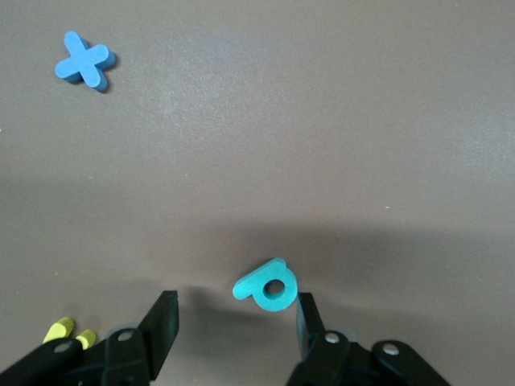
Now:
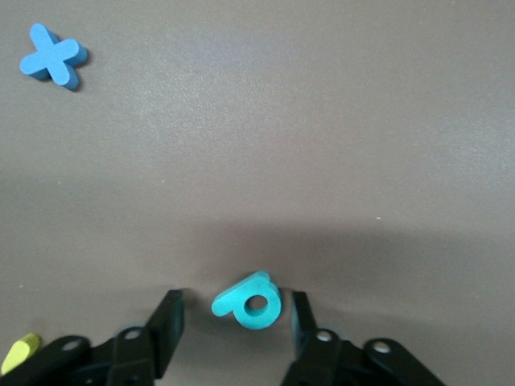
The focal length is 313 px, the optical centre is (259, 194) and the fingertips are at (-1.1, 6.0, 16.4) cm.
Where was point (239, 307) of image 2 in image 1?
[259, 290]
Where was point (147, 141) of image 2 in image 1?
[171, 138]
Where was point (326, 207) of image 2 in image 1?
[338, 198]
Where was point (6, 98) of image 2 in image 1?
[40, 100]
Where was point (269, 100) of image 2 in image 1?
[285, 98]
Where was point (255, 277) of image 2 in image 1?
[273, 262]
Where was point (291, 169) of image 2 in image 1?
[305, 162]
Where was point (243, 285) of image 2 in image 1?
[262, 271]
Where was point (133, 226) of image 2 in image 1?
[158, 217]
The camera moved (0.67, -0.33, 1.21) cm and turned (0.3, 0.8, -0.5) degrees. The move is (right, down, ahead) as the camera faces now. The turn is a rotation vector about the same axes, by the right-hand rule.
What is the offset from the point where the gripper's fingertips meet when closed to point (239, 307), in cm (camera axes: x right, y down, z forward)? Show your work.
In image 1: (259, 290)
Lens distortion: small
Corrected for the turn = (259, 290) rotated by (-0.3, -0.8, 0.5) degrees = (254, 292)
Disparity in x = 254 − 239 = 15 px
Pixels from centre = 254 − 259 = -5 px
Depth = (focal length × move right − pixels from centre × move ahead) / disparity = (313 × 0.67 − (-5) × 1.21) / 15 = (209.71 − (-6.05)) / 15 = 215.76 / 15 = 14.4 cm
Right of the camera = (x − centre x) × depth / focal length = (239 − 259) × 14.4 / 313 = -0.9 cm
Down from the camera = (y − centre y) × depth / focal length = (307 − 194) × 14.4 / 313 = 5.2 cm
From the fingertips = (right, down, depth) − fingertips = (-0.9, 5.2, 14.4) − (-1.1, 6.0, 16.4) = (0.2, -0.8, -2.0) cm
Is that point where the fingertips would close? yes
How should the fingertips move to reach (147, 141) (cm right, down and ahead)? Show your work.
In image 1: (171, 138)
Lens distortion: small
Corrected for the turn = (171, 138) rotated by (-0.3, -0.8, 0.5) degrees = (167, 139)
Disparity in x = 167 − 147 = 20 px
Pixels from centre = 167 − 259 = -92 px
Depth = (focal length × move right − pixels from centre × move ahead) / disparity = (313 × 0.67 − (-92) × 1.21) / 20 = (209.71 − (-111.32)) / 20 = 321.03 / 20 = 16.1 cm
Right of the camera = (x − centre x) × depth / focal length = (147 − 259) × 16.1 / 313 = -5.8 cm
Down from the camera = (y − centre y) × depth / focal length = (141 − 194) × 16.1 / 313 = -2.7 cm
From the fingertips = (right, down, depth) − fingertips = (-5.8, -2.7, 16.1) − (-1.1, 6.0, 16.4) = (-4.7, -8.7, -0.3) cm
Is that point where the fingertips would close? no
